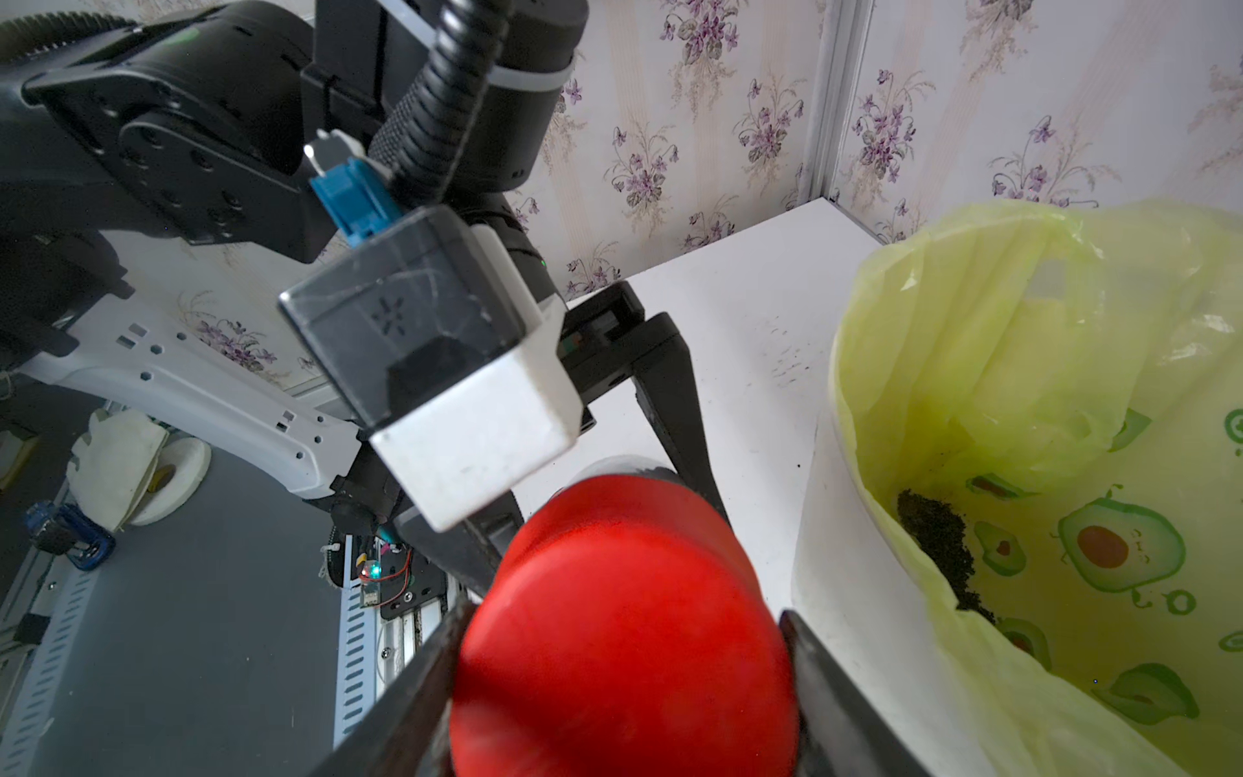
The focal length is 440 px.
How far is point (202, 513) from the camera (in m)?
0.591
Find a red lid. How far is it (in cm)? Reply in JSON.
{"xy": [623, 667], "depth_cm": 7.8}
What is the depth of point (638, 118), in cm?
62.6
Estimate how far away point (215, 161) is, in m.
0.143
